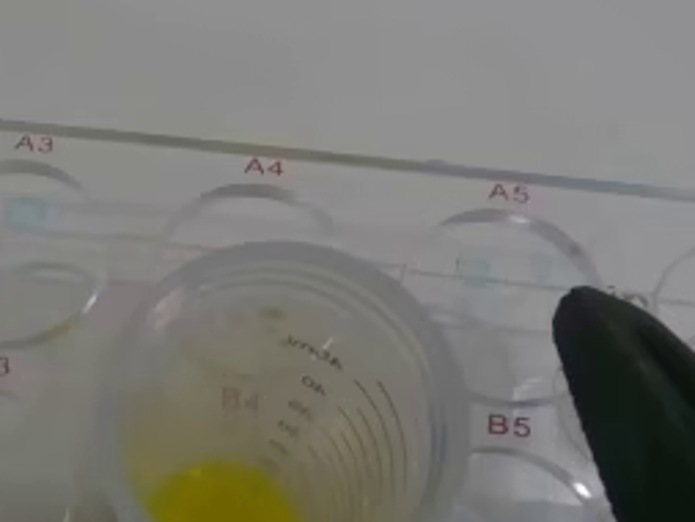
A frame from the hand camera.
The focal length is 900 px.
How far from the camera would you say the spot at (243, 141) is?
Estimated at 0.223 meters.
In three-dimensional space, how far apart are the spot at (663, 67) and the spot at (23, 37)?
Approximately 0.164 meters.
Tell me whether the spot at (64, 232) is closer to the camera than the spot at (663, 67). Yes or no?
Yes
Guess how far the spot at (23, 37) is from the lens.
Maybe 0.224 meters.
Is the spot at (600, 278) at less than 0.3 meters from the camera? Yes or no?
Yes
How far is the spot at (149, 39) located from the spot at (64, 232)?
About 0.060 meters.
